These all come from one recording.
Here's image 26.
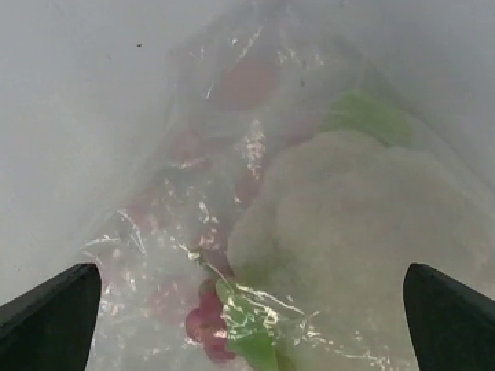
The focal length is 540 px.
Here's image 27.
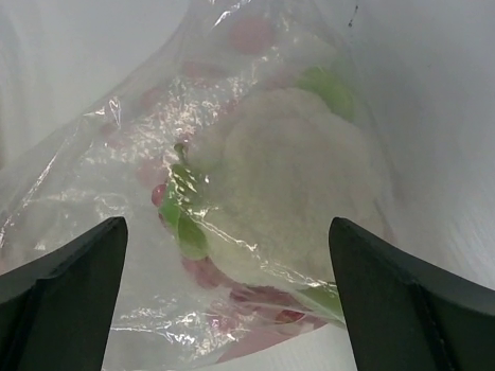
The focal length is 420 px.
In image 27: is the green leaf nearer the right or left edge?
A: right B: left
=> A
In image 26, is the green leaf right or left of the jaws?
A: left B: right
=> B
